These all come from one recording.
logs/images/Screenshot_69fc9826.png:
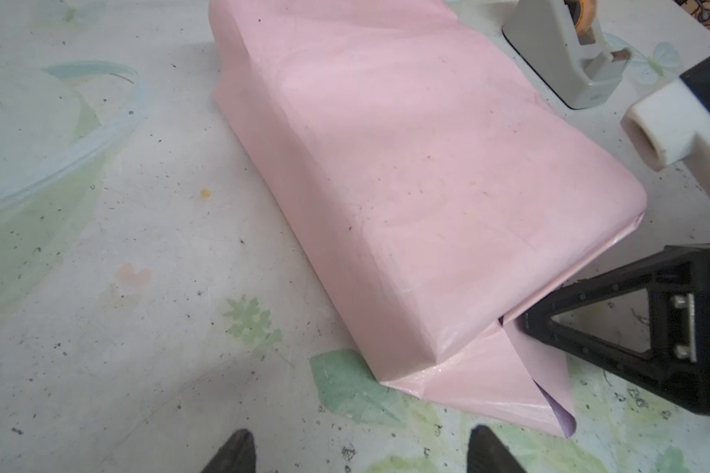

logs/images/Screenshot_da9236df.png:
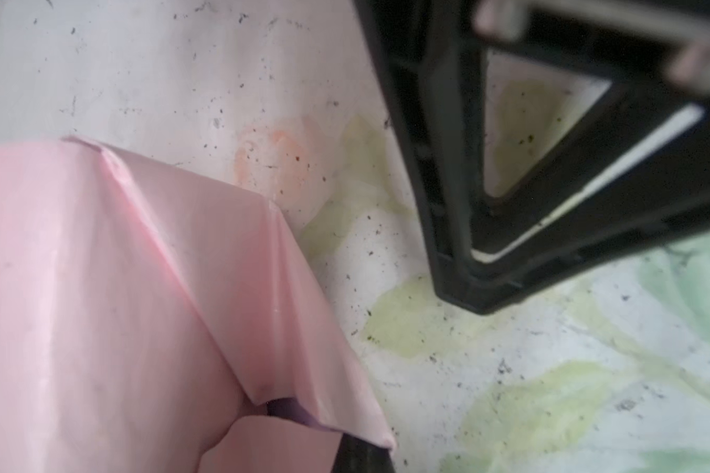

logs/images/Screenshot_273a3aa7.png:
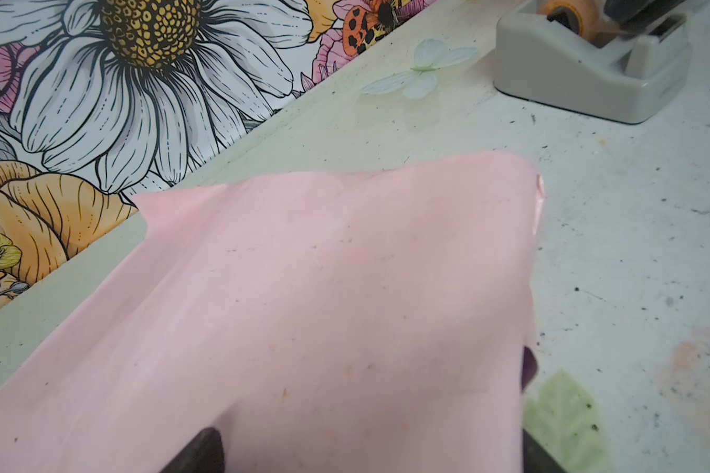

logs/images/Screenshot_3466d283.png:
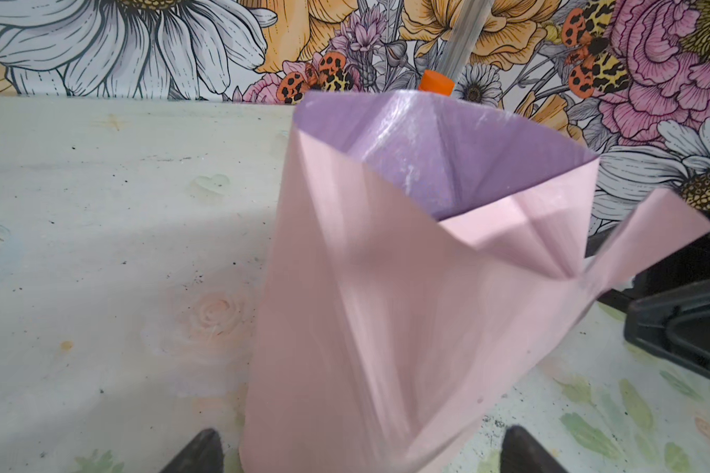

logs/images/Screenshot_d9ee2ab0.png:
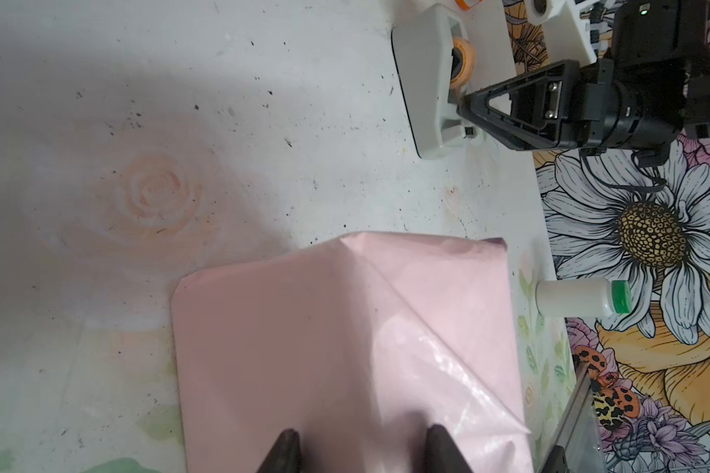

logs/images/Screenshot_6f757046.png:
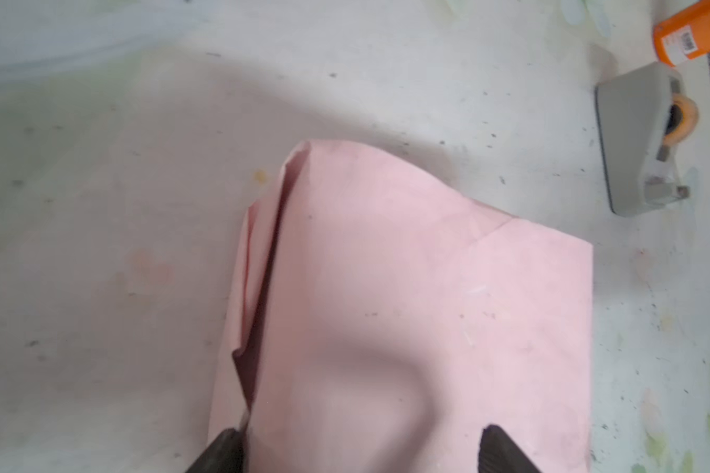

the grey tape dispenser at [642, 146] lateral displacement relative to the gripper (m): right 0.244
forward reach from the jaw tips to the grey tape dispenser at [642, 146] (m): 0.244
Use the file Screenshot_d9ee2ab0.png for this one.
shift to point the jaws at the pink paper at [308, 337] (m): left 0.013; up 0.027
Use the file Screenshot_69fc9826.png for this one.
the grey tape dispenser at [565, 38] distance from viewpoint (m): 0.314
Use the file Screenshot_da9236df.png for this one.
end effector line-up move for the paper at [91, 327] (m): left 0.057; up 0.040
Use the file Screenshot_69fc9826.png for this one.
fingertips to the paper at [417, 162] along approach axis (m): 0.089
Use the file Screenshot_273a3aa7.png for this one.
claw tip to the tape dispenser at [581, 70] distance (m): 0.252
